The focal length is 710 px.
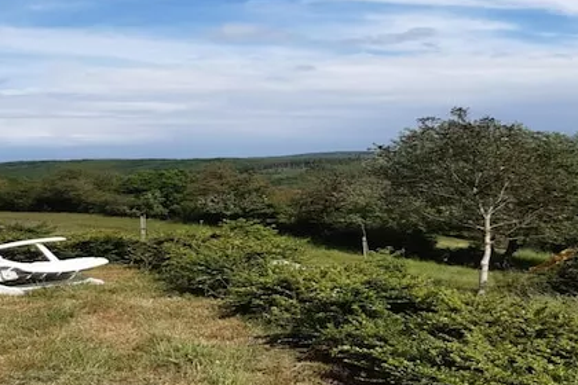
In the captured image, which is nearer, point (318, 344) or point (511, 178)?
point (318, 344)

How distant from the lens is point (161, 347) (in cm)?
514

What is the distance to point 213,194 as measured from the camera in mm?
35559

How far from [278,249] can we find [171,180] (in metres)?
32.0

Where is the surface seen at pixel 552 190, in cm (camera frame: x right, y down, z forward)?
(776, -5, 2044)

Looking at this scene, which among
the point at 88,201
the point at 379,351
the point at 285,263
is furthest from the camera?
the point at 88,201

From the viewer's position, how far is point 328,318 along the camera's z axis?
5480mm

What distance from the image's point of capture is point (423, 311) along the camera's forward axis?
5.34m

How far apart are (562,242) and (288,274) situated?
82.8 feet

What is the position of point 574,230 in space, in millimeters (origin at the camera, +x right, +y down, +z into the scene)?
(11245, 1500, 27326)

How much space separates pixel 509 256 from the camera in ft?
108

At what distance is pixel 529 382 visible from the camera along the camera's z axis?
130 inches

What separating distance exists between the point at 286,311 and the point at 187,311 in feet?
4.36

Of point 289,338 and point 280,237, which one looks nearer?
point 289,338

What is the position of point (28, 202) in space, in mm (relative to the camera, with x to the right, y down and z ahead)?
(-13265, 508, 37198)

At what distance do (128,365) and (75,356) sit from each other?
43 centimetres

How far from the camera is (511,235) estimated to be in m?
27.9

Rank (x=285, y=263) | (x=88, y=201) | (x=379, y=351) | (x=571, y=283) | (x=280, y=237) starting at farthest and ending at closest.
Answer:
(x=88, y=201) > (x=571, y=283) > (x=280, y=237) > (x=285, y=263) > (x=379, y=351)

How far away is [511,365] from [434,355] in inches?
16.8

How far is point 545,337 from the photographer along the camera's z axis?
4.39 m

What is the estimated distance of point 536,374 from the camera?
11.4 ft

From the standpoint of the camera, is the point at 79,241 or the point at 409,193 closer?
the point at 79,241

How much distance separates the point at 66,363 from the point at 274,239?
16.6ft
